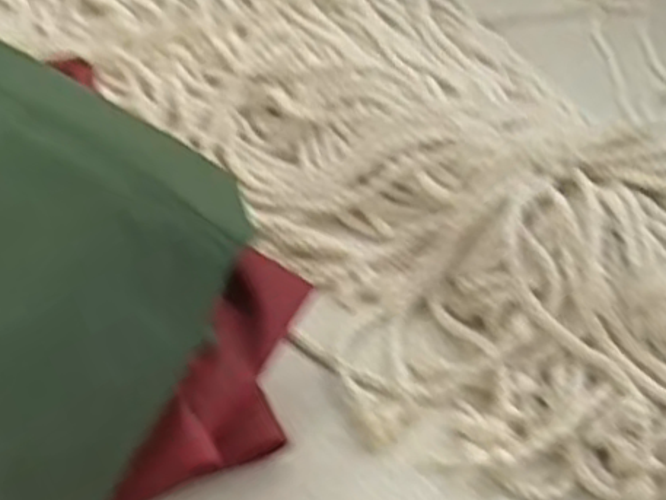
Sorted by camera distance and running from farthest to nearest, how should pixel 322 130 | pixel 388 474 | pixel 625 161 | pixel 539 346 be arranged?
pixel 322 130, pixel 625 161, pixel 539 346, pixel 388 474

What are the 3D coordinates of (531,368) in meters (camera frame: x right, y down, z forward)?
(0.104, 0.063, 0.478)

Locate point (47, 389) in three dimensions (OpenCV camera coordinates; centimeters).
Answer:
(-10.4, 5.1, 32.1)

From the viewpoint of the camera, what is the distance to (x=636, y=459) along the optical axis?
0.437 m

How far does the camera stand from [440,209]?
1.827 ft

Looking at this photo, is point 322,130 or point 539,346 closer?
point 539,346

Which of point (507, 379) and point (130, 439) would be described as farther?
point (507, 379)

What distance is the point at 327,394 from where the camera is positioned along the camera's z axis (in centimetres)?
46.9

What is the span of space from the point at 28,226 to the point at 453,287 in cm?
26.4

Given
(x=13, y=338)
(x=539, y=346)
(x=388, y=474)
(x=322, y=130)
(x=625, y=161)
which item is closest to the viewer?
(x=13, y=338)

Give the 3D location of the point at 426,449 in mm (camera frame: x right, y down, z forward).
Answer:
(47, 101, 448)

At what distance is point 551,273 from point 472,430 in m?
0.099

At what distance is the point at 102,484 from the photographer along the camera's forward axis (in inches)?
12.83

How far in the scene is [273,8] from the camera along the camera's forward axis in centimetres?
76.5

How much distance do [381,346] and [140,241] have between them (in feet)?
0.616

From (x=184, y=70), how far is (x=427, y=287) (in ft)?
0.892

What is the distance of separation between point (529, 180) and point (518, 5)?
1.326 ft

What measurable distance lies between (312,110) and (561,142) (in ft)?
0.581

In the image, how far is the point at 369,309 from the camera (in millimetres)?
524

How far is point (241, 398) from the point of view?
413mm

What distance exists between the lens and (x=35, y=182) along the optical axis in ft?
1.154

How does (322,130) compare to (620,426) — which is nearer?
(620,426)

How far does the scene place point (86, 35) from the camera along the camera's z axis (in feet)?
2.412
